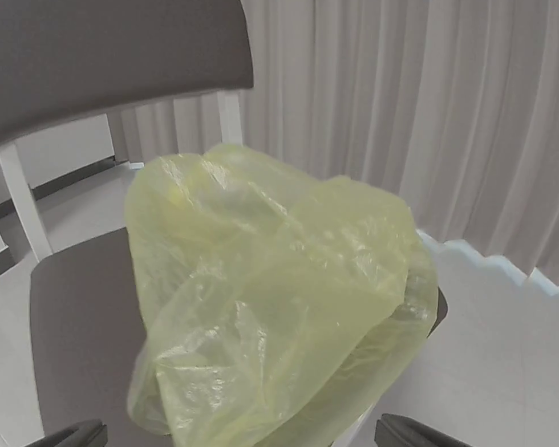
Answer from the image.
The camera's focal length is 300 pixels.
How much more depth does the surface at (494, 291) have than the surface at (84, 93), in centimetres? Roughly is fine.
approximately 69 cm
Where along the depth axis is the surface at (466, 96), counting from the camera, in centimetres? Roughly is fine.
approximately 100 cm
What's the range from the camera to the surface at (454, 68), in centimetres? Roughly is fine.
approximately 100 cm
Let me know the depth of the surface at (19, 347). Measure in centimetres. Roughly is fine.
approximately 61 cm
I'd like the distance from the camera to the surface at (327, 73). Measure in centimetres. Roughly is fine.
approximately 122 cm
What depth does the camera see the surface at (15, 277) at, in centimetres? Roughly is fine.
approximately 89 cm
